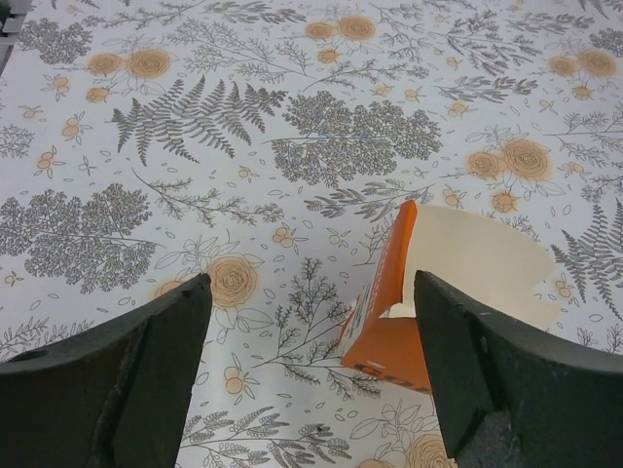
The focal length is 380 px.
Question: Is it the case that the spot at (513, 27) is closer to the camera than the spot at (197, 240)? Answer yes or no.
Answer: No

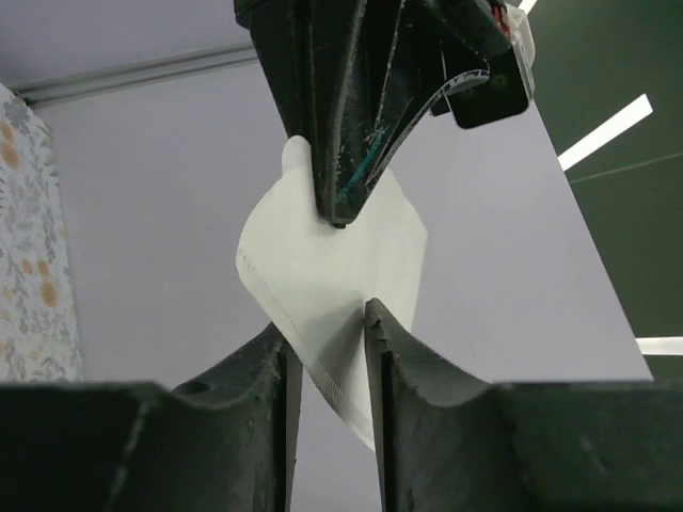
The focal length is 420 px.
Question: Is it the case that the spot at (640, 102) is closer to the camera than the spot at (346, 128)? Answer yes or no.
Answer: No

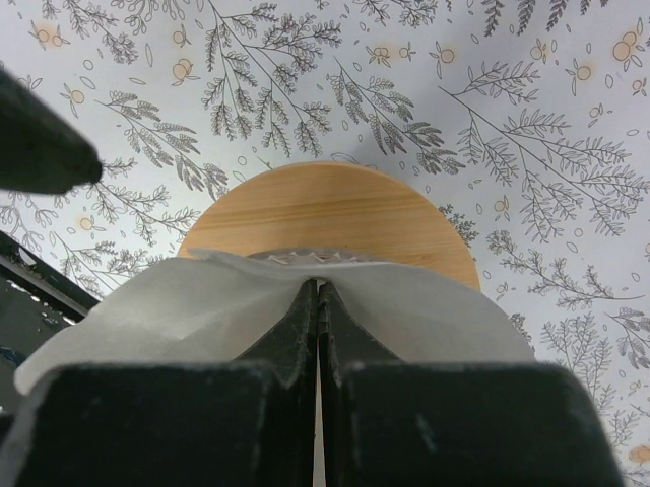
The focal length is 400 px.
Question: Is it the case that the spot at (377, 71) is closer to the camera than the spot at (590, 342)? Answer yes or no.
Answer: Yes

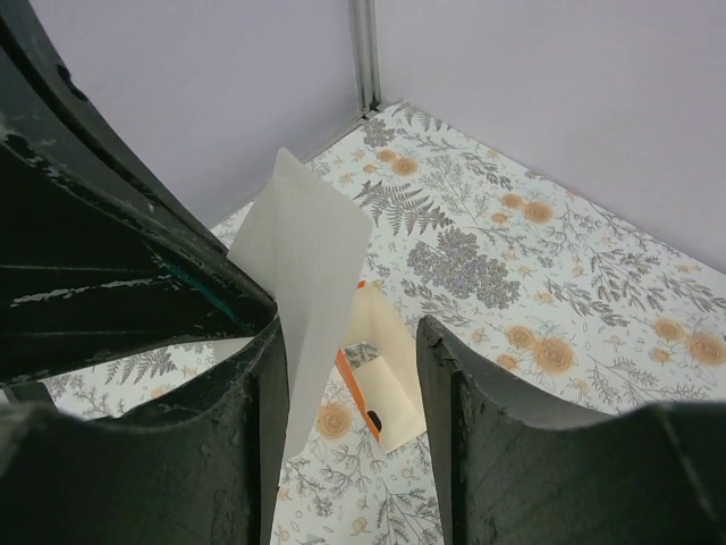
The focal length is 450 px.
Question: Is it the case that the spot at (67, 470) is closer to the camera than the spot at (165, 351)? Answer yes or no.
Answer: Yes

